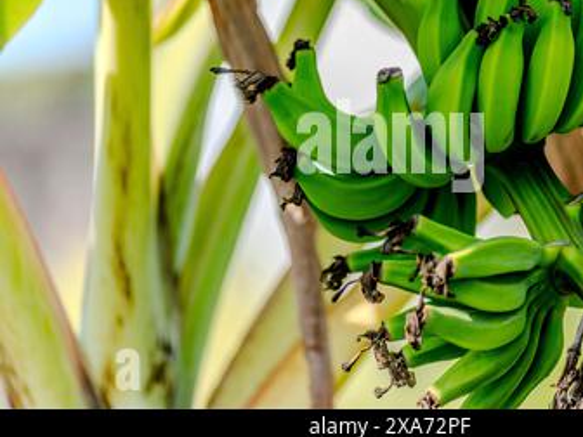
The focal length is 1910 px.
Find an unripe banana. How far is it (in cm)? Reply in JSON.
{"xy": [467, 288], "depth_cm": 152.5}
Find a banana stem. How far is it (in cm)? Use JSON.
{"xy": [554, 219], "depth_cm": 158.1}
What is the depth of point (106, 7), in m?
2.07
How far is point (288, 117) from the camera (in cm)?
159.6
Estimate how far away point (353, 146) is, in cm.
159.9
